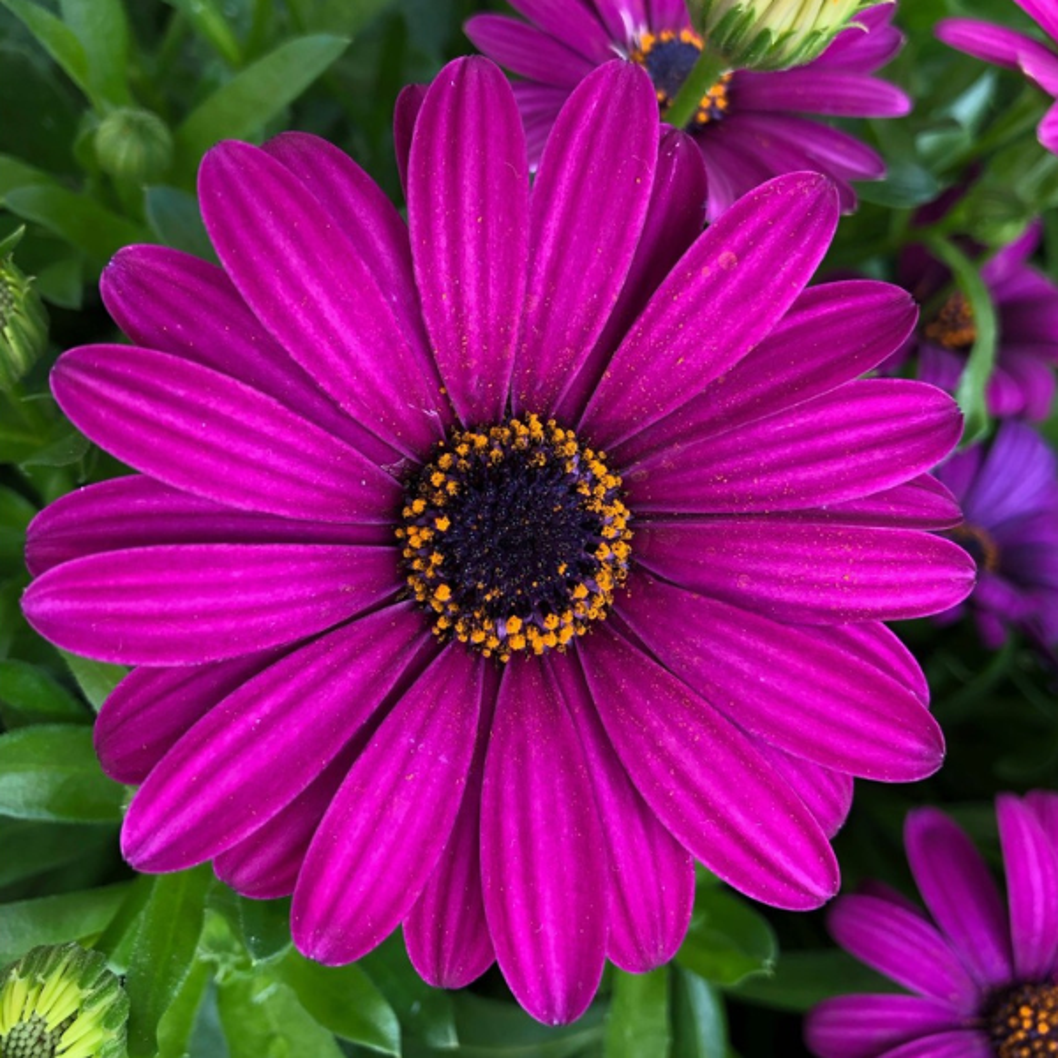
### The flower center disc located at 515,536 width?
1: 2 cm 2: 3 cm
1

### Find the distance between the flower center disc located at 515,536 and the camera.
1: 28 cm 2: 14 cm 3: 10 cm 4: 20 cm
2

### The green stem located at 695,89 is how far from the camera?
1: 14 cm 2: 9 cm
1

